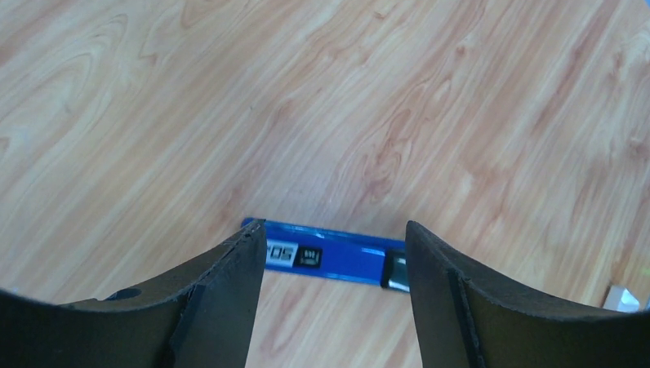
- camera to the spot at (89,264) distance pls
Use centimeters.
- 20.4 centimeters
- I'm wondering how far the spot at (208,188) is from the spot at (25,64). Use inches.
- 4.6 inches
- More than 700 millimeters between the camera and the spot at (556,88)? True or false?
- False
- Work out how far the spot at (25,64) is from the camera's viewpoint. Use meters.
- 0.198 meters
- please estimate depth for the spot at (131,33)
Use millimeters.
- 217 millimeters
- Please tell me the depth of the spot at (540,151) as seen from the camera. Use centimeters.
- 33.8 centimeters
